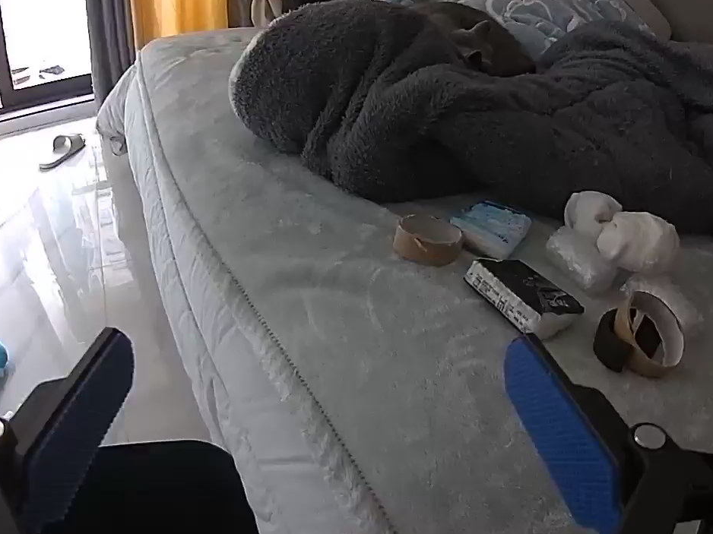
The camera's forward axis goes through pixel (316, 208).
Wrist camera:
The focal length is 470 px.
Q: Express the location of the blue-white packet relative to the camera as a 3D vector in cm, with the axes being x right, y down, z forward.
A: 14.7, 1.9, 36.9
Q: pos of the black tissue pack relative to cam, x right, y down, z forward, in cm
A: 13.1, 5.8, 27.1
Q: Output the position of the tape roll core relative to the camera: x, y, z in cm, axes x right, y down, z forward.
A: 8.3, 2.7, 34.0
